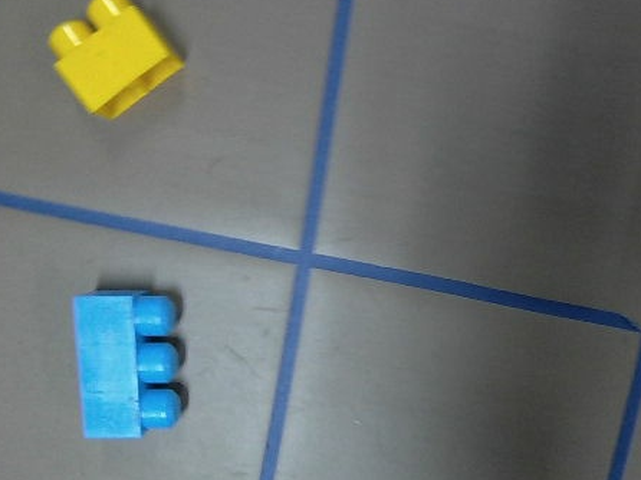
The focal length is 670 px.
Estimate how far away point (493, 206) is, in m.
0.450
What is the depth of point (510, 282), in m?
0.456
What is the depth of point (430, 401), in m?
0.466
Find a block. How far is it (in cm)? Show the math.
Location: (125, 357)
Edge pixels: (123, 291), (131, 437)
Apparent size = sqrt((131 - 123)^2 + (437 - 291)^2) = 146 px
True size ≈ 9.7 cm
Distance = focal length * true size / apparent size = 670 * 9.7 / 146 = 44.5 cm
